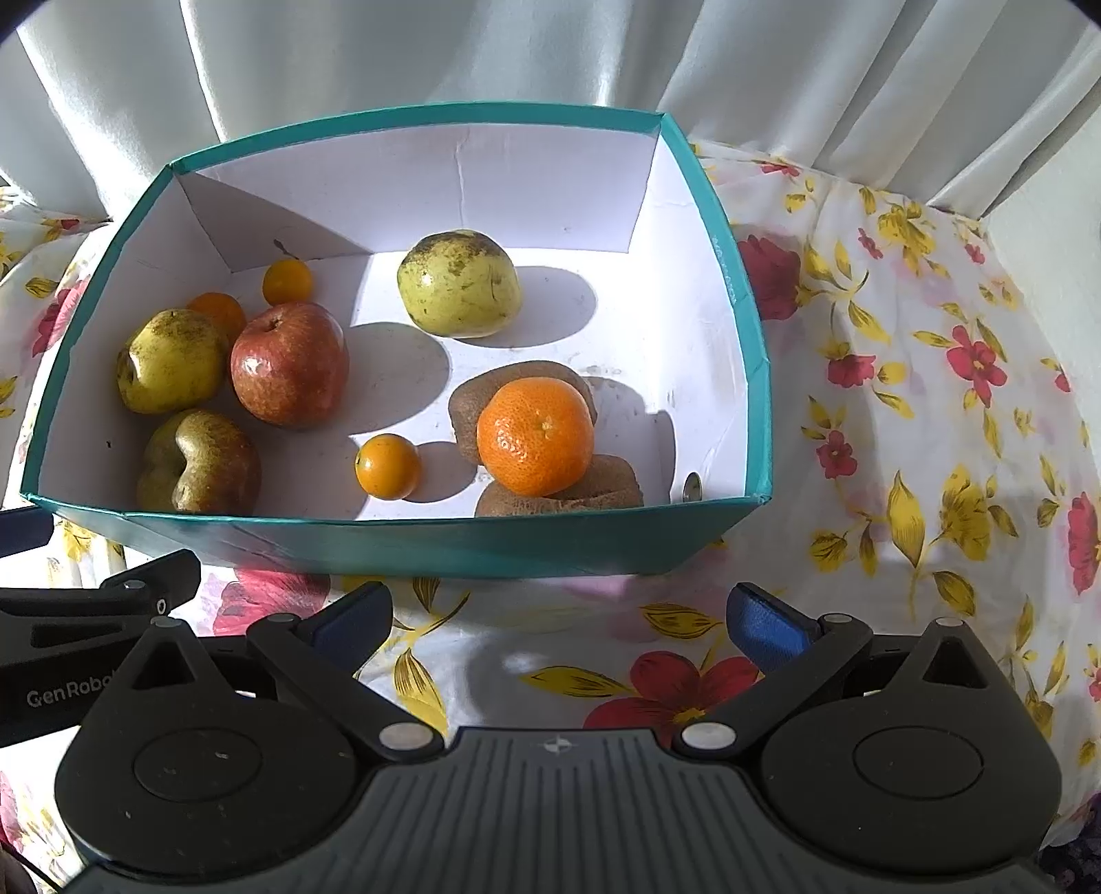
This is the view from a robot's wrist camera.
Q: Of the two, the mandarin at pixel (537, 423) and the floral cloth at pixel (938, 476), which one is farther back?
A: The floral cloth.
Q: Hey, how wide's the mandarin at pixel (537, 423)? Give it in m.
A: 0.044m.
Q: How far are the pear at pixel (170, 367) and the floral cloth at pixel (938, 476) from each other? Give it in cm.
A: 43.0cm.
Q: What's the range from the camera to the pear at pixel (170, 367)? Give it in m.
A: 0.182m.
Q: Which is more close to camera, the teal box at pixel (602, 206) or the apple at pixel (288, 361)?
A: The apple.
